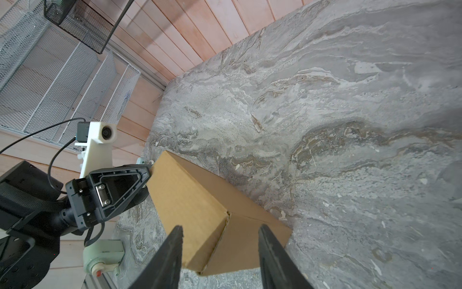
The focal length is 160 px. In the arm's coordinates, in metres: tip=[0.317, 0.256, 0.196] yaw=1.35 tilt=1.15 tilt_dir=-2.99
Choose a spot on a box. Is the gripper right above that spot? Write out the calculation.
Box: at (189, 200)
Where the gripper would land: (308, 243)
Gap right in the image ≈ -0.060 m
Gap up in the image ≈ 0.032 m
Image right, in the arm's axes = (cos(yaw), sin(yaw)) = (cos(1.35), sin(1.35)) = (0.219, 0.976)
Image up, in the arm's axes = (-sin(yaw), cos(yaw)) = (-0.976, 0.219)
Move = gap right × image right + gap up × image up = -0.060 × (0.219, 0.976) + 0.032 × (-0.976, 0.219) = (-0.044, -0.052) m
New position = tip + move = (0.317, 0.256) + (-0.044, -0.052) = (0.273, 0.204) m
Length of the move = √((-0.044)² + (-0.052)²) = 0.068 m
Lined up (within 0.02 m)? 0.068 ≥ 0.02, so no
